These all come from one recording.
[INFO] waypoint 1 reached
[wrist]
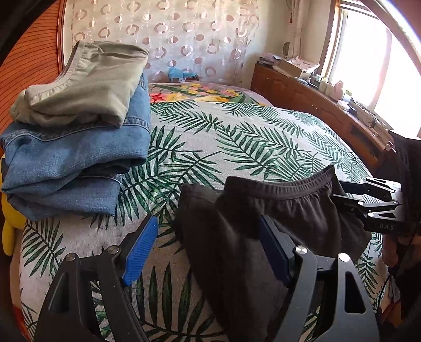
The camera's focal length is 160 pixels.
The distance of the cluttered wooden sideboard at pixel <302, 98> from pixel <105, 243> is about 178 centimeters.
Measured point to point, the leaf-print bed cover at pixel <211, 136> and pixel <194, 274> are 19 centimeters apart.
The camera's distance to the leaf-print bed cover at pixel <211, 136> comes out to 24 centimeters.
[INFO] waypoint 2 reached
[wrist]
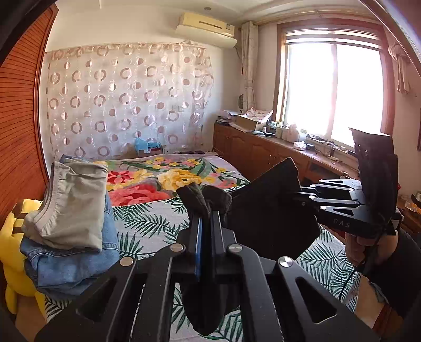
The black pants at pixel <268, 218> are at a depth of 15 centimeters.
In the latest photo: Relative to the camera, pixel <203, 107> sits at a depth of 210 centimeters.
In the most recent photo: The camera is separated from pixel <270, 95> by 184 centimeters.
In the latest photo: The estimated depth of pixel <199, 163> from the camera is 141 centimeters.
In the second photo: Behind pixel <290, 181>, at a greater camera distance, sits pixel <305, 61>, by 119 centimeters.
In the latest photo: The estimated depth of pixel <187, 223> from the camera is 37 centimeters.
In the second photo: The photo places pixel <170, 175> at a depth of 116 centimeters.
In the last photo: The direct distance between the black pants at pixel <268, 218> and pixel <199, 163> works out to 127 centimeters.
